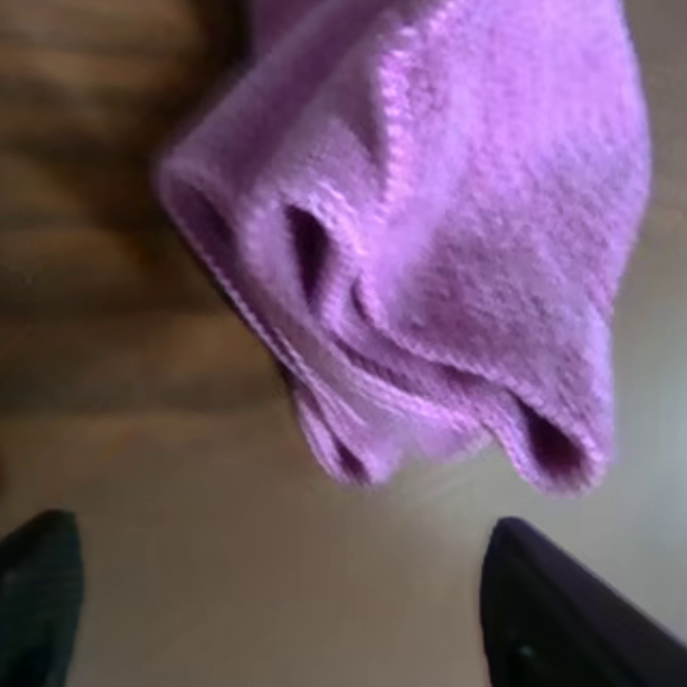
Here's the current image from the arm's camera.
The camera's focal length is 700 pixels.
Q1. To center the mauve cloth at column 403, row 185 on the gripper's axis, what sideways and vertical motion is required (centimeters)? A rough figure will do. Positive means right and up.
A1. (+2, +4)

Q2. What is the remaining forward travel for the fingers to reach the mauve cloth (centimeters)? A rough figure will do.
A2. 4

